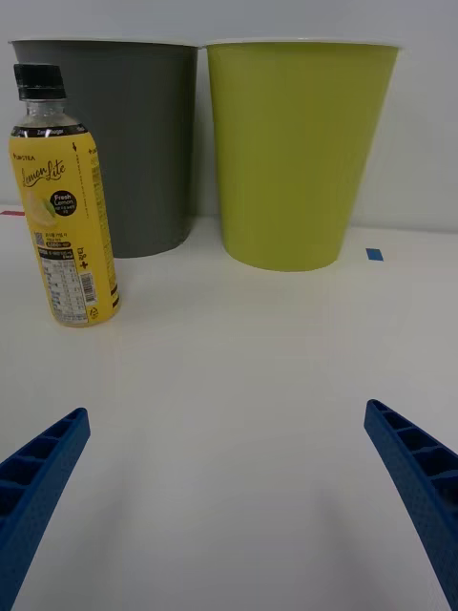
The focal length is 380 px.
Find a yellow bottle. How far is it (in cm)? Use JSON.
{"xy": [64, 225], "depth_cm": 29.1}
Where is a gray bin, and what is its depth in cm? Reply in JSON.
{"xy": [143, 142], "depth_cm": 40.2}
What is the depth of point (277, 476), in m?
0.23
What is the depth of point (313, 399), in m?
0.28
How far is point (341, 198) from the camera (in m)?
0.42
